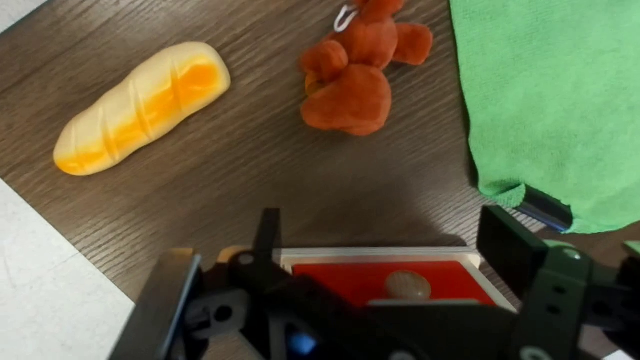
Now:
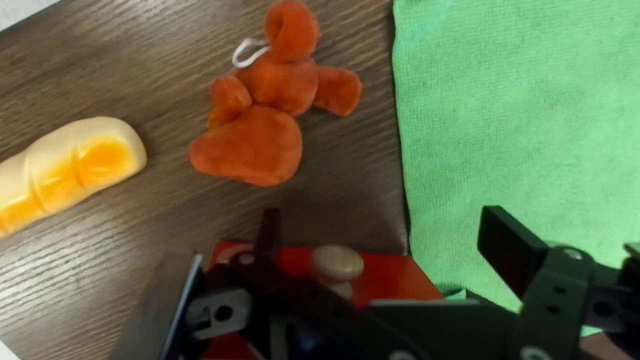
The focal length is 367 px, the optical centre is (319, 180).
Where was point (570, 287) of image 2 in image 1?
on the gripper
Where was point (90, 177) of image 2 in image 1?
[187, 96]
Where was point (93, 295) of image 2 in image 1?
[185, 223]
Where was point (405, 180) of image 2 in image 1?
[463, 81]
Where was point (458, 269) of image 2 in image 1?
[516, 166]
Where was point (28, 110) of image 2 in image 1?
[118, 45]
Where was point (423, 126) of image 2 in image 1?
[478, 25]
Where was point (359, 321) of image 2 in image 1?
on the gripper
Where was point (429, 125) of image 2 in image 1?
[484, 23]
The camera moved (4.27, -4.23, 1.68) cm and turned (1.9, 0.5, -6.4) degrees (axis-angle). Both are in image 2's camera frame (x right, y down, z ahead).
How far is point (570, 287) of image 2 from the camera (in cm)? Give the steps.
Same point in image 1: it moves with the camera, so can't triangulate
Depth by eye ≈ 9.3 cm
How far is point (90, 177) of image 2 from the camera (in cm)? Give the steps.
Same point in image 1: (187, 96)
Lens distortion: small
With the camera's turn undone = (187, 96) rotated by (-1.9, -0.5, 6.4) degrees = (194, 94)
Disparity in x = 194 − 90 = 104 px
Pixels from centre = 194 − 319 = -125 px
Depth = (focal length × move right − pixels from centre × move ahead) ÷ disparity = (367 × 4.27 − (-125) × 1.68) ÷ 104 = (1567.09 − (-210)) ÷ 104 = 1777.09 ÷ 104 = 17.1 cm
